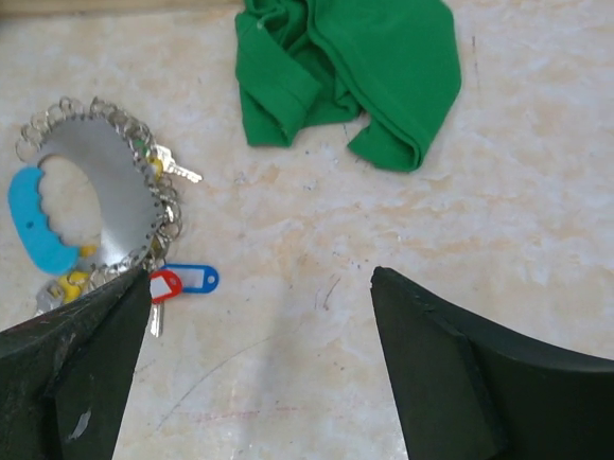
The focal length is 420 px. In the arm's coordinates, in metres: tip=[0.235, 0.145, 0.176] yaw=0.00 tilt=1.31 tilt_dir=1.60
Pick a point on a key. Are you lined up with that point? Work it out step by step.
Key: at (164, 153)
Spot straight below the gripper: (284, 342)
Offset right in the picture: about -0.106 m
Offset up in the picture: about 0.163 m
Picture right, in the arm's axes = (cos(yaw), sin(yaw)) = (cos(0.00), sin(0.00)) = (1.000, 0.000)
Picture up, in the arm's axes = (-sin(yaw), cos(yaw)) = (0.000, 1.000)
Move = offset right * picture right + offset up * picture up = -0.106 * (1.000, 0.000) + 0.163 * (0.000, 1.000) = (-0.106, 0.163) m
New position = tip + move = (0.235, 0.145) + (-0.106, 0.163) = (0.129, 0.308) m
Length of the move = sqrt((-0.106)^2 + 0.163^2) = 0.194 m
Lined up (within 0.02 m)? 0.194 >= 0.02, so no
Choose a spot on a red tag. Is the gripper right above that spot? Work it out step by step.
Red tag: at (164, 282)
Spot straight below the gripper: (284, 342)
Offset right in the picture: about -0.087 m
Offset up in the picture: about 0.040 m
Picture right, in the arm's axes = (cos(yaw), sin(yaw)) = (cos(0.00), sin(0.00)) = (1.000, 0.000)
Picture up, in the arm's axes = (-sin(yaw), cos(yaw)) = (0.000, 1.000)
Move = offset right * picture right + offset up * picture up = -0.087 * (1.000, 0.000) + 0.040 * (0.000, 1.000) = (-0.087, 0.040) m
New position = tip + move = (0.235, 0.145) + (-0.087, 0.040) = (0.148, 0.185) m
Length of the move = sqrt((-0.087)^2 + 0.040^2) = 0.096 m
Lined up (within 0.02 m)? 0.096 >= 0.02, so no
